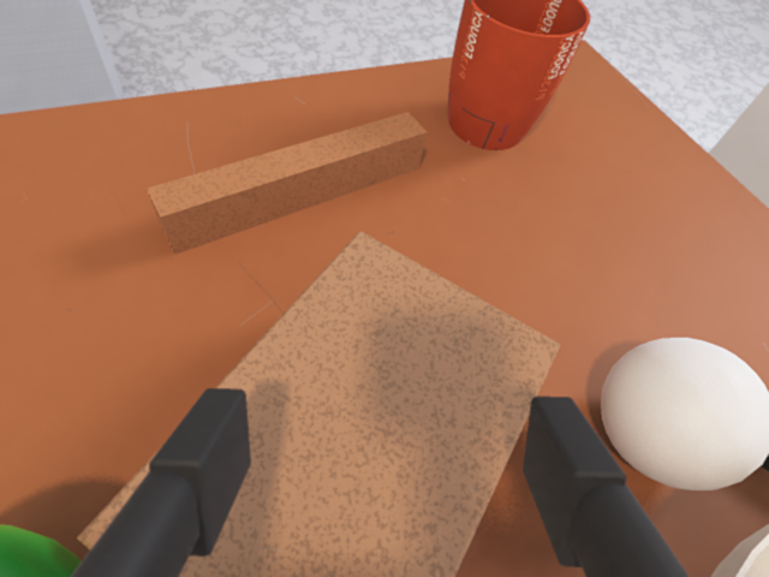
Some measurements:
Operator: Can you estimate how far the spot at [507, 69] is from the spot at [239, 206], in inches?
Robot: 4.6
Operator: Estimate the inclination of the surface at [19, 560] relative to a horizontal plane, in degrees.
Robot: 64
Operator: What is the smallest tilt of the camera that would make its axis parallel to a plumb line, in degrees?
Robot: 35
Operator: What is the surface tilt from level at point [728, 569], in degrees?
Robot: 84
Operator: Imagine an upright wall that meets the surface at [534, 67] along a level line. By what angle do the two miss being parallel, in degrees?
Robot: 1
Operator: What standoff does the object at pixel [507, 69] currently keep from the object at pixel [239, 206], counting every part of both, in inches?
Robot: 1.0
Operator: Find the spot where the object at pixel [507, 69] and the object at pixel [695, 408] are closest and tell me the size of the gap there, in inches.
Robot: 4.4
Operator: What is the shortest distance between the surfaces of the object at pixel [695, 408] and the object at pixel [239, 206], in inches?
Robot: 4.5
